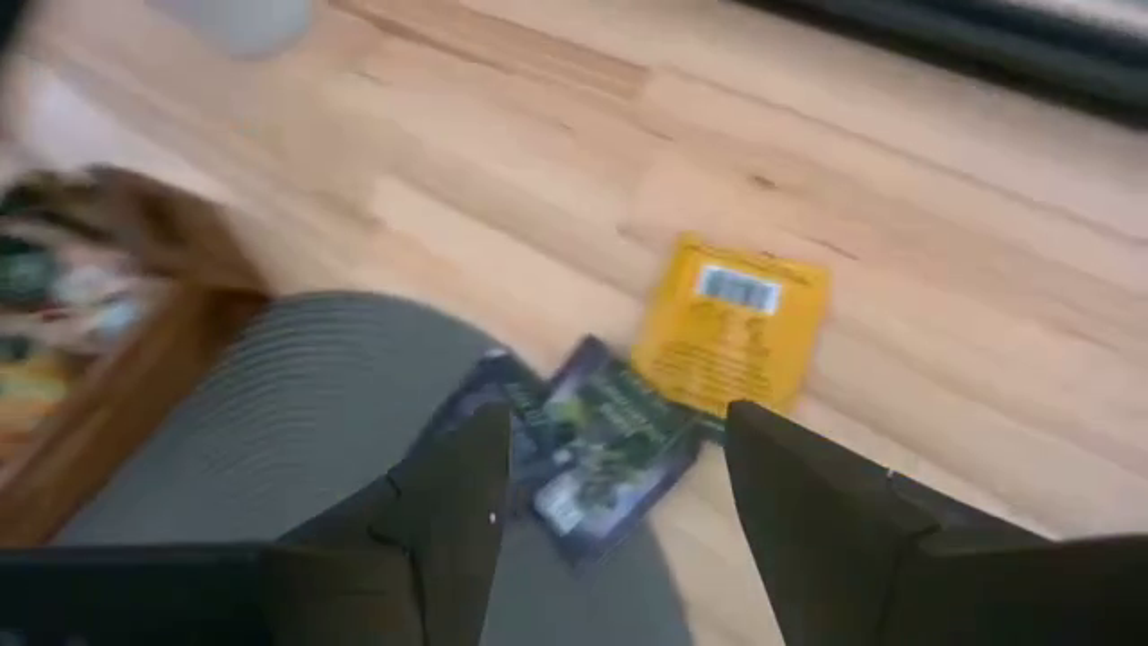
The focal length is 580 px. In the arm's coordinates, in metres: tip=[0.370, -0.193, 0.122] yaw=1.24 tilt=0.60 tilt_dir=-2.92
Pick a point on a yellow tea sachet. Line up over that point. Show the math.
Yellow tea sachet: at (736, 314)
Going straight down, the gripper lands at: (705, 419)
Error right in the image ≈ 0.013 m
Error up in the image ≈ 0.039 m
Image right, in the arm's axes = (cos(yaw), sin(yaw)) = (cos(1.24), sin(1.24)) = (0.325, 0.946)
Image up, in the arm's axes = (-sin(yaw), cos(yaw)) = (-0.946, 0.325)
Move = error right * image right + error up * image up = 0.013 * (0.325, 0.946) + 0.039 * (-0.946, 0.325) = (-0.033, 0.025) m
New position = tip + move = (0.370, -0.193) + (-0.033, 0.025) = (0.337, -0.168) m
Distance to move = sqrt((-0.033)^2 + 0.025^2) = 0.041 m
Already lined up (within 0.02 m)? 0.041 >= 0.02, so no
